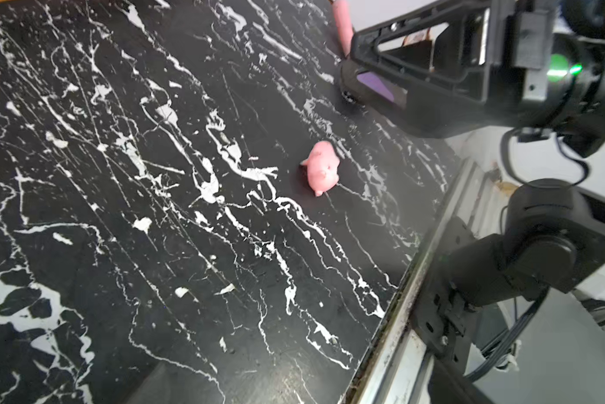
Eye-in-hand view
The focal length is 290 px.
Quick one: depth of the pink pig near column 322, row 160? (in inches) 11.2 in
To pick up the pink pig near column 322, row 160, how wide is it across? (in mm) 35 mm
